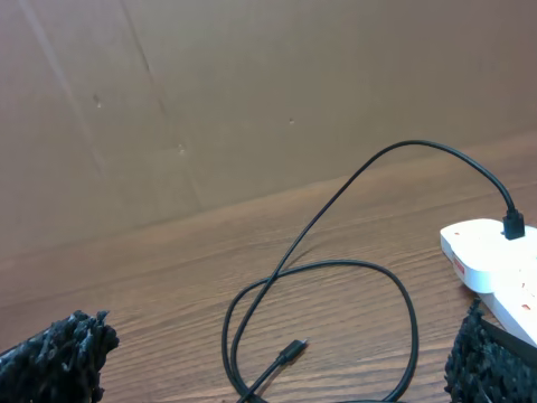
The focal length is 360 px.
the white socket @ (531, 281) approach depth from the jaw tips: 16 cm
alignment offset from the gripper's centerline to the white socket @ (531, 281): 20 cm right, 11 cm down
